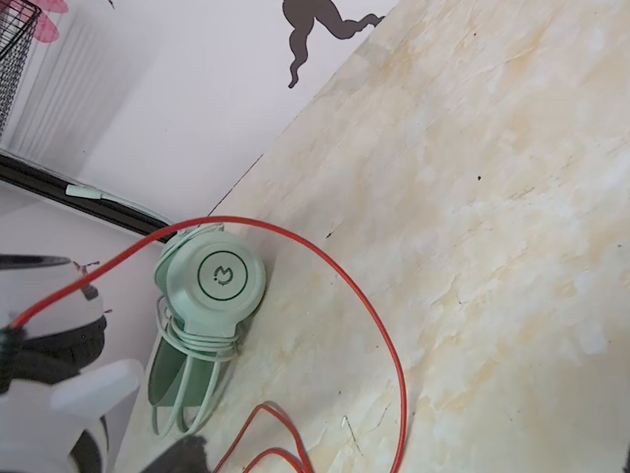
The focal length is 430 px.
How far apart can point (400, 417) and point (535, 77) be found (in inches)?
9.10

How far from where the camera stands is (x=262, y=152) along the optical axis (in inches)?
33.28

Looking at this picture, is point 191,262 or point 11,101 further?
point 11,101

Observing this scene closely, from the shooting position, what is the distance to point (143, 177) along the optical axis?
0.933m

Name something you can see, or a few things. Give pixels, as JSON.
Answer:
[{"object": "orange-red cable", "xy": [402, 374]}]

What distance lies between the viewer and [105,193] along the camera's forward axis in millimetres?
980

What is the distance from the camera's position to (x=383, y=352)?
0.309m

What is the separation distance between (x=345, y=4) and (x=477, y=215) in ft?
1.482

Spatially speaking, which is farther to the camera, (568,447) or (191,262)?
(191,262)

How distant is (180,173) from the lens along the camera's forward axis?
2.996ft

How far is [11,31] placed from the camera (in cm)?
73.0

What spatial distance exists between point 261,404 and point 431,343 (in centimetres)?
21.9

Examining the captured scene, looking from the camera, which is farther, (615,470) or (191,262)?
(191,262)

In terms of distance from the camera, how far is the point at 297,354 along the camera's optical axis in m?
0.412

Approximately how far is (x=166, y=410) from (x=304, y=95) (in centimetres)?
47.3

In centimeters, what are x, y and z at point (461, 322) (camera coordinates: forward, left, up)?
(25.4, -8.9, -4.9)

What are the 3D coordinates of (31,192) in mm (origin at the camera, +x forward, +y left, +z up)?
(940, 500, 81)

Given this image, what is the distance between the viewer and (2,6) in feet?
2.242
